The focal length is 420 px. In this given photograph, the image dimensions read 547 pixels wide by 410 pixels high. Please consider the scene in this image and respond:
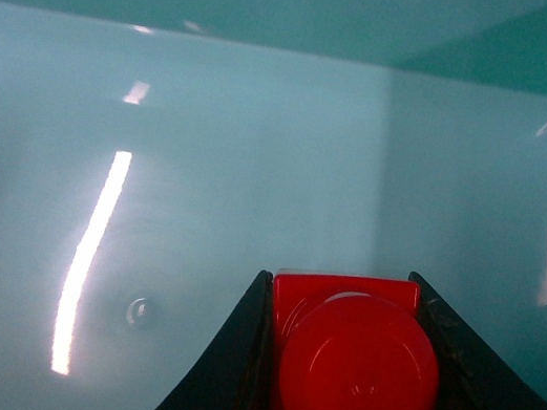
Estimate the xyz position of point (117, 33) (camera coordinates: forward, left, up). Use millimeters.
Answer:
(162, 60, 66)

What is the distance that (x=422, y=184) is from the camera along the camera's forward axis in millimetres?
148

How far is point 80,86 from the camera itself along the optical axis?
15.9 centimetres

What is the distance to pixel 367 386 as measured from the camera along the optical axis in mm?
65

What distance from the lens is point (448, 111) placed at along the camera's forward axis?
15.3cm

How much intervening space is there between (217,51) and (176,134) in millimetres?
36

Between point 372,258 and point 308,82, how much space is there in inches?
2.71

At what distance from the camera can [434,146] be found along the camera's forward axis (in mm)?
151

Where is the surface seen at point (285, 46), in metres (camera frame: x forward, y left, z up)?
(0.155, -0.004, 0.059)

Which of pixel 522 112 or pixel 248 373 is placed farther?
pixel 522 112

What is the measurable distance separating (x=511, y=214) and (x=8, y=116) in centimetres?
18.4

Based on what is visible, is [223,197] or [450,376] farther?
[223,197]

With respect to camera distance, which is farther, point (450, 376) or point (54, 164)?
point (54, 164)

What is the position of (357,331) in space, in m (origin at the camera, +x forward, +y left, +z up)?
(0.068, -0.014, -0.021)

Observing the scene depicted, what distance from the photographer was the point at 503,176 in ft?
0.486

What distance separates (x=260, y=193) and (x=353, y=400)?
3.50 inches

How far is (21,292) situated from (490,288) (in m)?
0.157

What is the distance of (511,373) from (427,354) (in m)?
0.014

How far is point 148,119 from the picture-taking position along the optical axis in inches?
6.10

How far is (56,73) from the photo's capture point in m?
0.160

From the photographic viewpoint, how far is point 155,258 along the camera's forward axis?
5.69 inches
